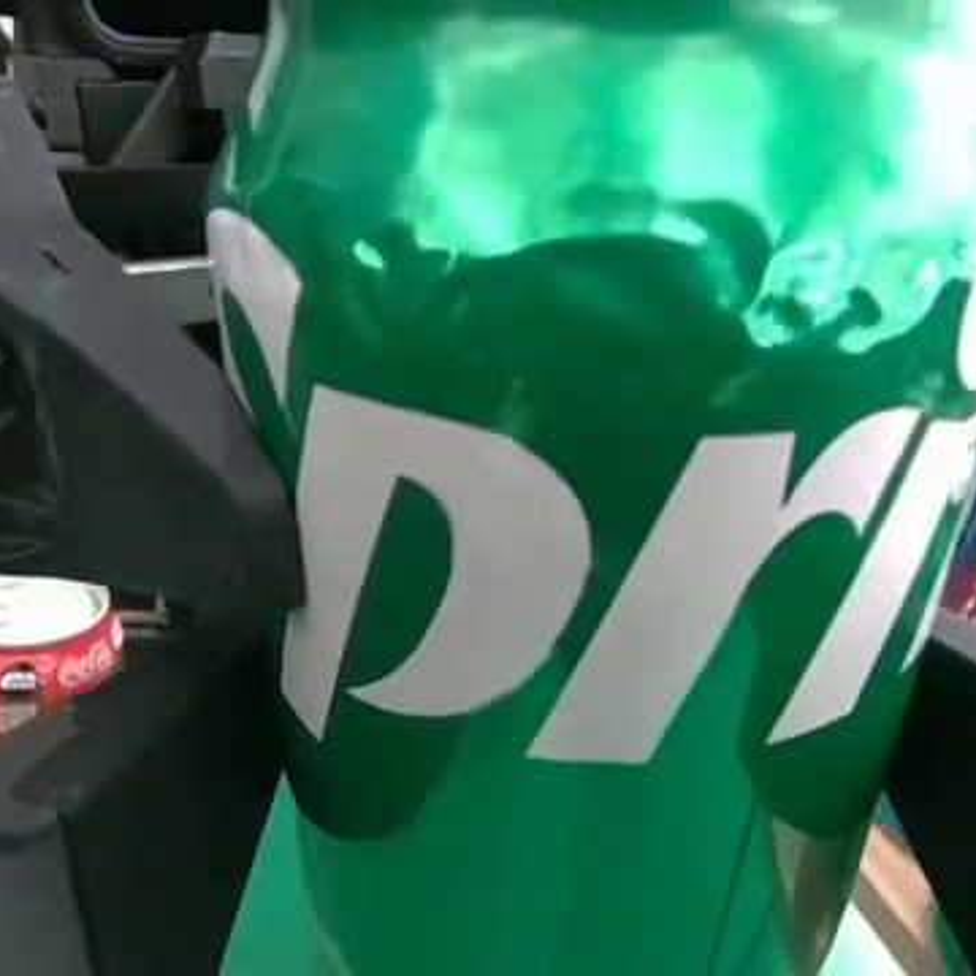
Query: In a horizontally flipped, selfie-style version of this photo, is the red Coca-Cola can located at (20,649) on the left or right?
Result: right
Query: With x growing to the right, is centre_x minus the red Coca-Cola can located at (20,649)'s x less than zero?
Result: no
